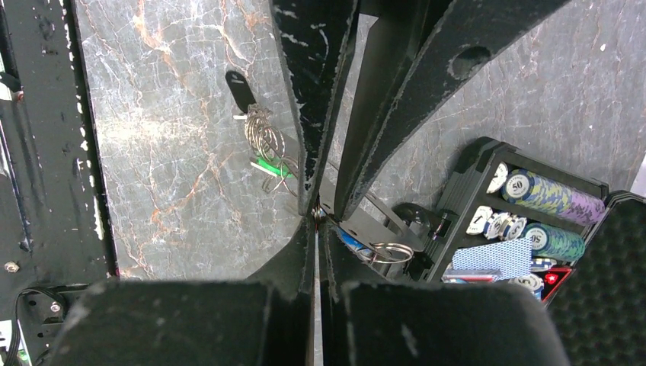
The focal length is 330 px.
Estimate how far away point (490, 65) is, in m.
0.364
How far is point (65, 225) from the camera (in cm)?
31.0
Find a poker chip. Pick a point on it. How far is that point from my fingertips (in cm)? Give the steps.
Where the fingertips would meet: pixel (317, 221), depth ≈ 15.0 cm
Poker chip: pixel (483, 213), depth ≈ 37.6 cm
Forward = object depth − fingertip depth = 37.6 − 15.0 = 22.6 cm
Right of the fingertips ≈ 18.8 cm
Down from the fingertips ≈ 1.7 cm
Total distance = √(forward² + right² + down²) = √(22.6² + 18.8² + 1.7²) = 29.4 cm
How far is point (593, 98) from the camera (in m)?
0.416
